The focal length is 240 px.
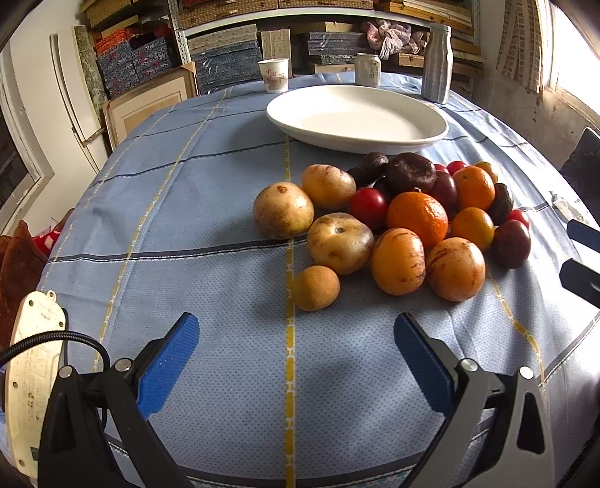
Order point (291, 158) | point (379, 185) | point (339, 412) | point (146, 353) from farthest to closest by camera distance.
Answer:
point (291, 158)
point (379, 185)
point (339, 412)
point (146, 353)

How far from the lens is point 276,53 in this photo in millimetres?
1036

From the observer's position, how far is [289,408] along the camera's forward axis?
0.10m

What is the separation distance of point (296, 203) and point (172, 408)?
0.16m

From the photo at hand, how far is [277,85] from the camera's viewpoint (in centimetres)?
46.4

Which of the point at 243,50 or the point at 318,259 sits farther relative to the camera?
the point at 243,50

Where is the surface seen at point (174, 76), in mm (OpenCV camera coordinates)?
(-688, -936, 935)

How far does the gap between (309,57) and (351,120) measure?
3.923 feet

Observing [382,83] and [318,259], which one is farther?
[382,83]

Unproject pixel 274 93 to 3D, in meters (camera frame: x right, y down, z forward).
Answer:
(-0.059, -0.357, 0.479)

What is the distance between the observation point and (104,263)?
18.1cm

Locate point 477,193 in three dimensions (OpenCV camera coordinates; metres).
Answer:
(0.154, -0.045, 0.162)

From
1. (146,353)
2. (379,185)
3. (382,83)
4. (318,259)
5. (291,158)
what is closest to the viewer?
(146,353)

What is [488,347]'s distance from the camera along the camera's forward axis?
105mm

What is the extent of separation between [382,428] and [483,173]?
214mm

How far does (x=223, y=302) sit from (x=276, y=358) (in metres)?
0.05

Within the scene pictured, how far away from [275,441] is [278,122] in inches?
11.25

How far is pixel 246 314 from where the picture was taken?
145mm

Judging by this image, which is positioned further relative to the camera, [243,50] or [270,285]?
[243,50]

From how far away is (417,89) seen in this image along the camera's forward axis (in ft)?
1.60

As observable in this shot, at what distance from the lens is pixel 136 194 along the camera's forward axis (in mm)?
252

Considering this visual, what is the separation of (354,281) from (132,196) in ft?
0.94

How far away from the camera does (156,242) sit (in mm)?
194
